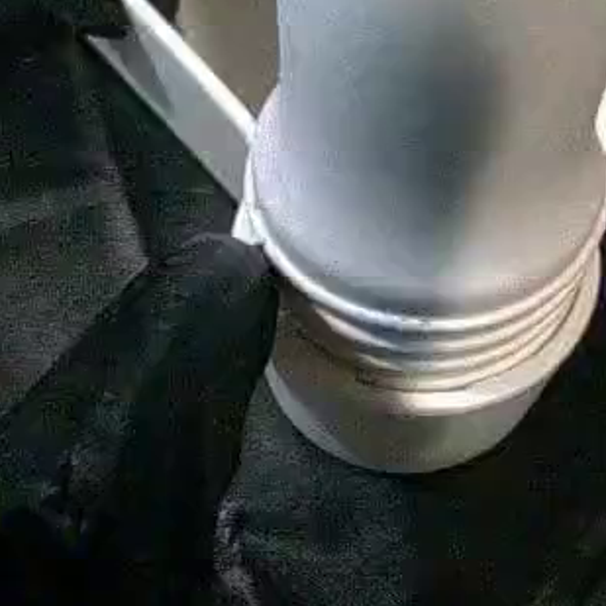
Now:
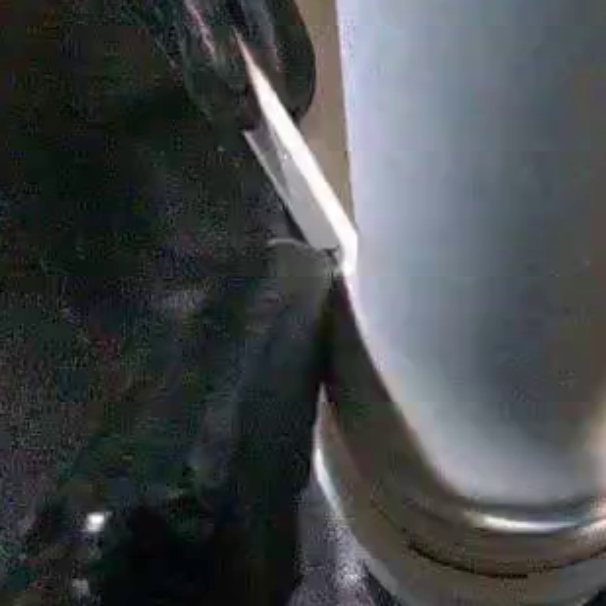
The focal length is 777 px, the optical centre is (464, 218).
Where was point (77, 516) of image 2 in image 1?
on the gripper
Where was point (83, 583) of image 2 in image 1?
on the gripper
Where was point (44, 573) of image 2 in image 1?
on the gripper
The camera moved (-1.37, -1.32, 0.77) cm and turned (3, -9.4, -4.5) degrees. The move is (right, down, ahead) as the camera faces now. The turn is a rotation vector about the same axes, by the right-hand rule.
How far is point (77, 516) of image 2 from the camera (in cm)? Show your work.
Match in image 1: it moves with the camera, so can't triangulate
Estimated depth ≈ 6.0 cm
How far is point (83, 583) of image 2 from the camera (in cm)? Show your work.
Match in image 1: it moves with the camera, so can't triangulate
Estimated depth ≈ 5.7 cm
